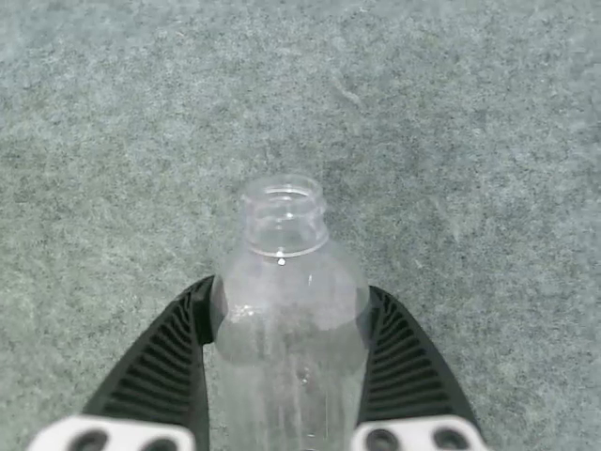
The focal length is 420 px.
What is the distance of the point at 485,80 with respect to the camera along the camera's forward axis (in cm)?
27.6

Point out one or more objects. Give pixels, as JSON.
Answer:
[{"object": "uncapped bottle", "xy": [284, 255]}]

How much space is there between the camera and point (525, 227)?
0.255m

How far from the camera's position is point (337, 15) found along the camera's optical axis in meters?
0.285

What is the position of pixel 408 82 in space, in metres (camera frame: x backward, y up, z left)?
(-0.274, 0.093, -0.064)

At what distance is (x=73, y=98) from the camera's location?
0.269 m

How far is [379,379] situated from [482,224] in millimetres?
186

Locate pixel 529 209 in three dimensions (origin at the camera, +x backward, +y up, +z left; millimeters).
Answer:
(-258, 10, -133)

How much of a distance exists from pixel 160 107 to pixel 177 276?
0.108m

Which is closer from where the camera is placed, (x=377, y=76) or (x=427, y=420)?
(x=427, y=420)

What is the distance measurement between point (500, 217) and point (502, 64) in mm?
104

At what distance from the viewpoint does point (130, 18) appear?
0.283 m

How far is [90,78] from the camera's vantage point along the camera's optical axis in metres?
0.272

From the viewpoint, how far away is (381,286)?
243 millimetres

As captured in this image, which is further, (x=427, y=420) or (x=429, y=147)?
(x=429, y=147)

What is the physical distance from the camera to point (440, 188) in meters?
0.258

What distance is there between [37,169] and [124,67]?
3.30 inches

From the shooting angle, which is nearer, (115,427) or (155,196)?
(115,427)
